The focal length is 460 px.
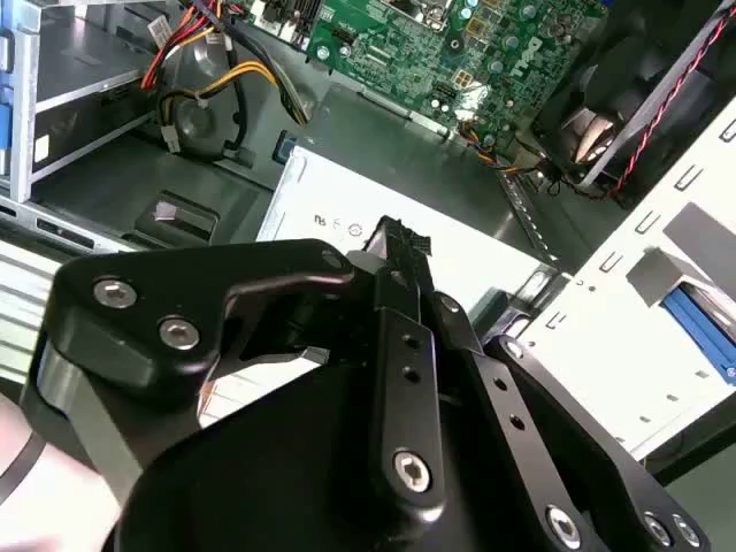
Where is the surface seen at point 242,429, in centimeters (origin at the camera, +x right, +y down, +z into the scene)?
(-1.8, 2.3, 6.7)

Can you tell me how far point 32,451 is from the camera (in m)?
0.392

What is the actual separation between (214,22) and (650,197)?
24.9 cm

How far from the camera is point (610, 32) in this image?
23.6 centimetres

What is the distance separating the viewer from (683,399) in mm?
484

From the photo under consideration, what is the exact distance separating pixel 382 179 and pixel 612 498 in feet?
0.515

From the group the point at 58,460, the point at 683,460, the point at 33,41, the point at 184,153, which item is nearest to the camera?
the point at 33,41

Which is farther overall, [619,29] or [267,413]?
[619,29]

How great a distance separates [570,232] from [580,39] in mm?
137

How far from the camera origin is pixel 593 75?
8.93 inches

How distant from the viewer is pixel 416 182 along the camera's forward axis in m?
0.228

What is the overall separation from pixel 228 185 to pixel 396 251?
240 millimetres

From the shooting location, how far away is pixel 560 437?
0.099 metres

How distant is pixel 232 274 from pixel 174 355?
26 millimetres

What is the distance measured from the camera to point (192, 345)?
0.231 ft

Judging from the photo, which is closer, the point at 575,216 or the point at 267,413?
the point at 267,413

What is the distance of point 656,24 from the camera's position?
7.91 inches

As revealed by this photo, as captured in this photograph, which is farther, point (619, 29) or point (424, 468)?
point (619, 29)

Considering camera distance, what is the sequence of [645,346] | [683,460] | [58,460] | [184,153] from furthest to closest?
[683,460]
[645,346]
[58,460]
[184,153]

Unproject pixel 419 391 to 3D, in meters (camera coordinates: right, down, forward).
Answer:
(0.009, 0.021, 0.079)

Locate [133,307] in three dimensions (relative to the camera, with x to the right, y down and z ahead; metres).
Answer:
(-0.037, 0.005, 0.072)

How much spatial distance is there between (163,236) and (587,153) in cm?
21.2

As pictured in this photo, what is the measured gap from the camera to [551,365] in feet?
1.522
